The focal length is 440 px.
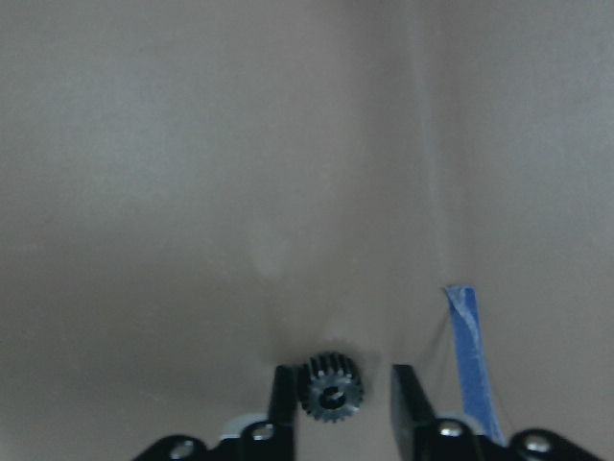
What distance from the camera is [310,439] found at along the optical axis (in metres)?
0.110

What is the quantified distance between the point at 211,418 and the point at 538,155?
0.146 m

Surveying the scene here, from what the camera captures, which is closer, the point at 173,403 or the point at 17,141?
the point at 17,141

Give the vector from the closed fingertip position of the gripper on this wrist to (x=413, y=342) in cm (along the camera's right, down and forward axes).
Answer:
(2.5, -1.7, 0.2)

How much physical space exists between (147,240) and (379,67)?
88 mm

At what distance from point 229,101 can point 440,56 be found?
6.4cm

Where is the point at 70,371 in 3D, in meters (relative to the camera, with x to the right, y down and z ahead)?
(-0.081, 0.047, 0.151)

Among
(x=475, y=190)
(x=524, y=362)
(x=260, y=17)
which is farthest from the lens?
(x=524, y=362)

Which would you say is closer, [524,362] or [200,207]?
[200,207]

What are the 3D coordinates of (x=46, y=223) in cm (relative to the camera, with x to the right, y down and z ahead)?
(-8.0, -0.3, 13.5)

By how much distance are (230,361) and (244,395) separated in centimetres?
1.5

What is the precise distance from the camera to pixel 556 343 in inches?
6.67

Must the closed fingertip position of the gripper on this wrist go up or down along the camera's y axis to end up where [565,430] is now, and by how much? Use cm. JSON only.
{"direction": "down", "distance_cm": 2.5}

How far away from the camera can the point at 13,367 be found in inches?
5.83

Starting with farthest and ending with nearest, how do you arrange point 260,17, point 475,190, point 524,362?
1. point 524,362
2. point 475,190
3. point 260,17

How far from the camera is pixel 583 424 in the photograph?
18.4 centimetres

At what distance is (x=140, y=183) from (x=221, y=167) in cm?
2.5

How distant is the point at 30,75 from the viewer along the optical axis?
0.122 meters

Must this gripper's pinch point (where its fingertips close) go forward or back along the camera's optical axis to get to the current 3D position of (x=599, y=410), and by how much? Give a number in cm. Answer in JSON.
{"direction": "forward", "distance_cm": 2.2}

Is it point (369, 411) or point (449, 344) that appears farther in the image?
point (449, 344)

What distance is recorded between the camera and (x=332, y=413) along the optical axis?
12.3 cm

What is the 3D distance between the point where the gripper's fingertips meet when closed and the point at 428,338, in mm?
36

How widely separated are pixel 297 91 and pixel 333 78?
0.011 metres

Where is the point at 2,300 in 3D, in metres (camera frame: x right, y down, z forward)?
(-0.097, 0.022, 0.141)

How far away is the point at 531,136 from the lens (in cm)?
14.3

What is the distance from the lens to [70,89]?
0.124 m

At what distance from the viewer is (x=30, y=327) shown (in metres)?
0.144
